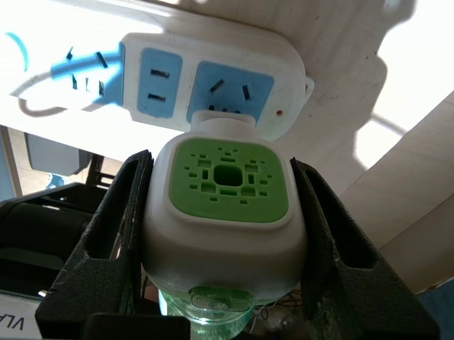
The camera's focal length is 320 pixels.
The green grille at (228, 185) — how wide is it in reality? 3.3 cm
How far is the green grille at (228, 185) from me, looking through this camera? 9.6 cm
